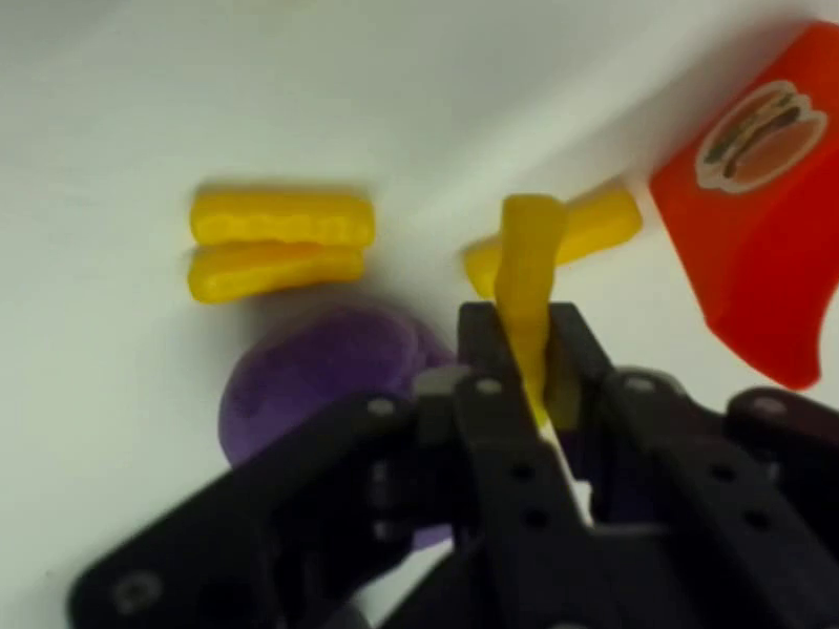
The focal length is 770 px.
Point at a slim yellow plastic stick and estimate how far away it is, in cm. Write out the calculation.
Location: (532, 212)
Endpoints: (497, 305), (548, 310)
Apparent size = sqrt((548 - 497)**2 + (310 - 305)**2) = 51 px
Actual size ~ 1.1 cm
Distance from the camera = focal length * actual size / apparent size = 770 * 1.1 / 51 = 16.6 cm
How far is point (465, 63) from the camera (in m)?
0.211
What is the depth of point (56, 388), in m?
0.271
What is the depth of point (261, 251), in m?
0.235
